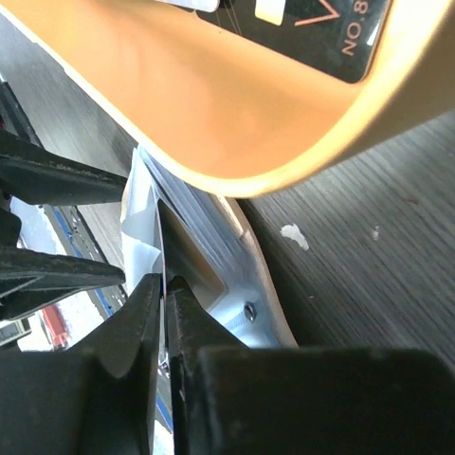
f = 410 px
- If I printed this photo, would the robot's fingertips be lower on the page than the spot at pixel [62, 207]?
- yes
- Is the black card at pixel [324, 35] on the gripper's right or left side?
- right
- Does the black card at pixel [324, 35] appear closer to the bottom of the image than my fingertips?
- no
